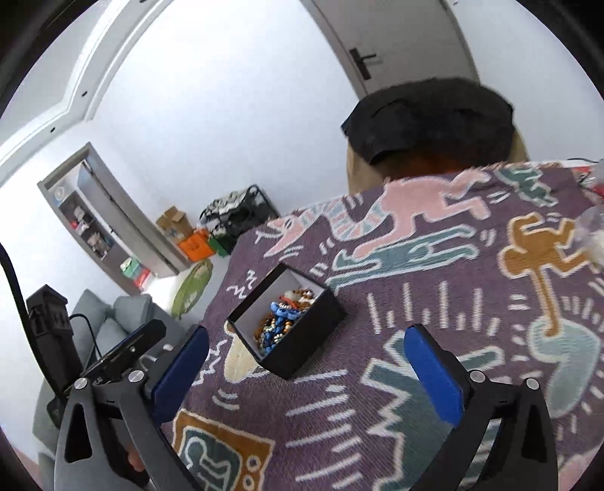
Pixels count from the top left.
**What's the length of the vector from point (395, 73) to point (404, 391)?
Options: 1618 mm | 2769 mm**
1618 mm

**Estimate how far from the lens point (230, 377) is.
Options: 186 mm | 72 mm | 116 mm | 298 mm**
298 mm

**Is it more than 90 mm from the camera to point (404, 391)?
Options: Yes | No**
Yes

**how about point (297, 145), is it farther than 3000 mm from the camera
Options: Yes | No**
No

**please estimate depth for point (456, 299)
Options: 22 mm | 224 mm | 48 mm | 104 mm**
224 mm

**From the camera's point of view, which is nearer: point (198, 223) or point (395, 73)?
Options: point (395, 73) | point (198, 223)**
point (395, 73)

**Range to point (267, 117)?
Options: 2741 mm | 1429 mm**
1429 mm

